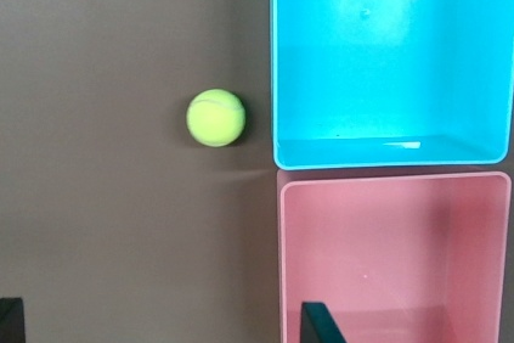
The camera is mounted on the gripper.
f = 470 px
Operator: What direction, left or right, puts the gripper in line with the ball near <216, 118>?
Robot: right
Operator: How much more forward travel do the fingers need to be level with the ball near <216, 118>? [cm] Digits only.
Robot: 37.0
Operator: Teleop check: in the wrist view, should I jog up or down to line up with the ball near <216, 118>, and how far? [cm]
Robot: up 4.2
